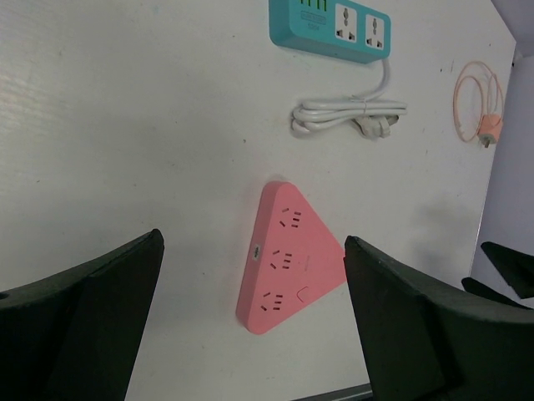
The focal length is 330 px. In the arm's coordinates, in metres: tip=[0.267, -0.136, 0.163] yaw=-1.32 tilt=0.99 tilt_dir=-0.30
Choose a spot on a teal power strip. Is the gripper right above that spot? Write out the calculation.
Teal power strip: pixel (344, 29)
Going straight down, the gripper lands at: (145, 209)
Error right in the picture ~ 0.194 m
Error up in the picture ~ 0.182 m
Picture right, in the arm's axes = (cos(yaw), sin(yaw)) = (cos(-1.32), sin(-1.32)) = (0.248, -0.969)
Picture up, in the arm's axes = (-sin(yaw), cos(yaw)) = (0.969, 0.248)
Move = error right * picture right + error up * picture up = 0.194 * (0.248, -0.969) + 0.182 * (0.969, 0.248) = (0.224, -0.143) m
Goal = tip + move = (0.267, -0.136) + (0.224, -0.143) = (0.491, -0.279) m
Length of the move = sqrt(0.224**2 + (-0.143)**2) = 0.266 m
Lined up (within 0.02 m)? 0.266 >= 0.02, so no
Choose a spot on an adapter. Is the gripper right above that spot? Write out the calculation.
Adapter: pixel (294, 267)
Going straight down, the gripper lands at: (145, 209)
Error right in the picture ~ 0.134 m
Error up in the picture ~ -0.062 m
Picture right, in the arm's axes = (cos(yaw), sin(yaw)) = (cos(-1.32), sin(-1.32)) = (0.248, -0.969)
Picture up, in the arm's axes = (-sin(yaw), cos(yaw)) = (0.969, 0.248)
Move = error right * picture right + error up * picture up = 0.134 * (0.248, -0.969) + (-0.062) * (0.969, 0.248) = (-0.027, -0.145) m
Goal = tip + move = (0.267, -0.136) + (-0.027, -0.145) = (0.240, -0.281) m
Length of the move = sqrt((-0.027)**2 + (-0.145)**2) = 0.147 m
Lined up (within 0.02 m)? 0.147 >= 0.02, so no
